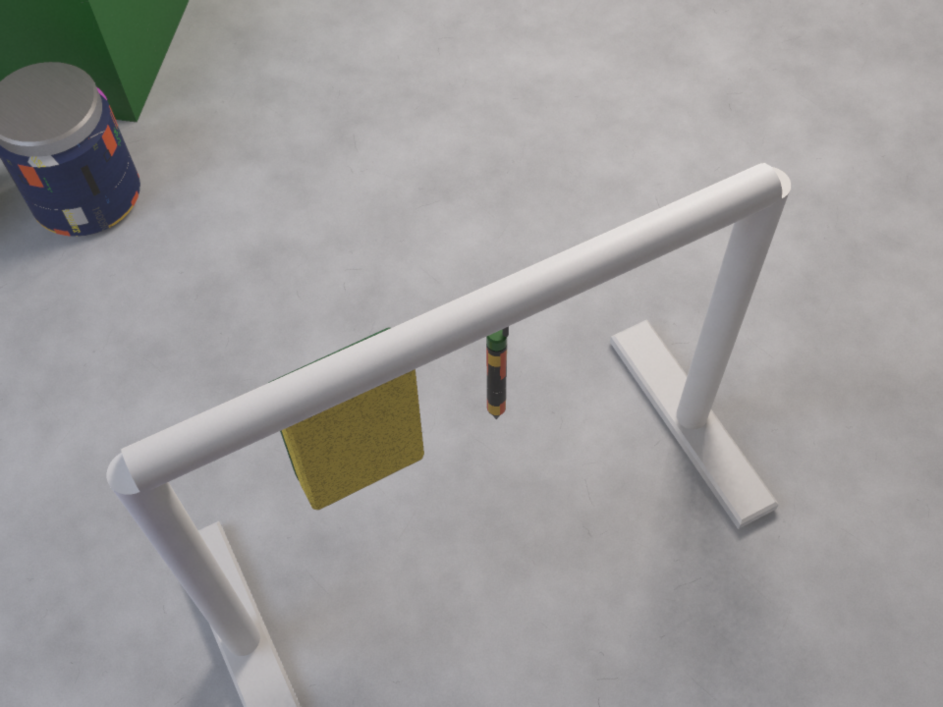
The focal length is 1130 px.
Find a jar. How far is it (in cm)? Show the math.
Location: (65, 149)
Endpoints: (27, 65), (97, 232)
Size in the image = sqrt((97 - 27)**2 + (232 - 65)**2) = 181 px
True size ~ 12.7 cm
Depth = focal length * true size / size in the image = 1130 * 12.7 / 181 = 79.3 cm
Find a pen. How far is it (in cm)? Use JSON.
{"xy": [496, 373], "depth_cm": 56.7}
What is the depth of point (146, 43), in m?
0.917
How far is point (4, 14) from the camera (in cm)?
83.8
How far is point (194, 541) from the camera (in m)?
0.543
